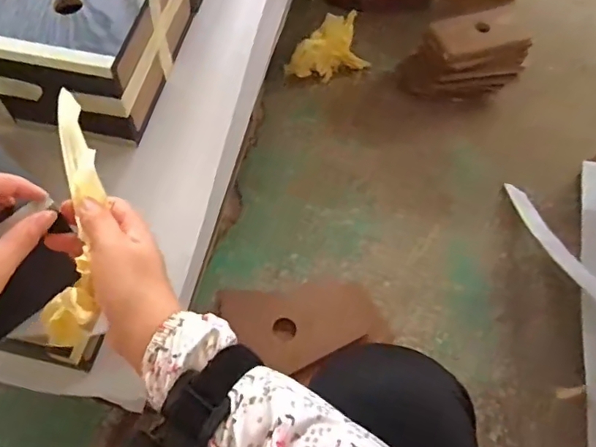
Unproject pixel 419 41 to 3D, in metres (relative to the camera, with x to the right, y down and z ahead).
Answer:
(0.268, -0.404, 1.141)

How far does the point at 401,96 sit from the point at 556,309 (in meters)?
0.511

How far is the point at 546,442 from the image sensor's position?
764mm

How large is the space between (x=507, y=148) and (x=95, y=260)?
2.991 feet

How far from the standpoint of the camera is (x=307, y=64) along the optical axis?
3.421ft

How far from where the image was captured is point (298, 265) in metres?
0.880

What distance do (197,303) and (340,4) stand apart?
82.0 cm

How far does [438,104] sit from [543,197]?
0.914 feet

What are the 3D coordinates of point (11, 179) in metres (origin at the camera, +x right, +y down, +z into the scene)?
(-0.193, -0.030, 0.337)

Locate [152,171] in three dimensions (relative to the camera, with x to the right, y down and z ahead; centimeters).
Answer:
(-14.5, -5.2, 50.5)

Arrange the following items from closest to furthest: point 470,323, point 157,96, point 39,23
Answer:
point 39,23 < point 157,96 < point 470,323

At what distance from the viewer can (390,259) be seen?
903mm

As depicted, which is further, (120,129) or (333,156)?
(333,156)

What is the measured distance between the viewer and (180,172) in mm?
509

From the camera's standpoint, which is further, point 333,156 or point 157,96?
point 333,156

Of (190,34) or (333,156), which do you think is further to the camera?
(333,156)

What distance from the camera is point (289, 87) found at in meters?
1.085

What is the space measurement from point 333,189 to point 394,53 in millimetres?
395

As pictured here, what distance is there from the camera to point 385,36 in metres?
1.166

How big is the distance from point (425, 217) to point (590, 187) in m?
0.280

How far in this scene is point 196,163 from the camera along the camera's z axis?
51.6 cm

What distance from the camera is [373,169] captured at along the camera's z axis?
38.77 inches

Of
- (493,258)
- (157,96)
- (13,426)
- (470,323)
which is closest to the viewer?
(157,96)
